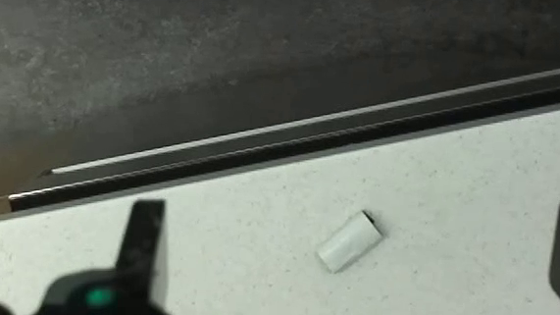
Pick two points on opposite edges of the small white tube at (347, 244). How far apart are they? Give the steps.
True span ≈ 5.3 cm
Edge pixels: (324, 264), (373, 223)
Span in the image = √((373 − 324)² + (264 − 223)²) = 64 px
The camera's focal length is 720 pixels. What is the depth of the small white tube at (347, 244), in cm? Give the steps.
Depth = focal length × true span ÷ span in the image = 720 × 5.3 ÷ 64 = 59.6 cm
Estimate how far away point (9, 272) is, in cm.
61.9
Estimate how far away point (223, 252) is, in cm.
61.4
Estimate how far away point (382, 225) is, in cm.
61.0
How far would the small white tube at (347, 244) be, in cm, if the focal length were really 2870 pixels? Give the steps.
Depth = focal length × true span ÷ span in the image = 2870 × 5.3 ÷ 64 = 237.7 cm
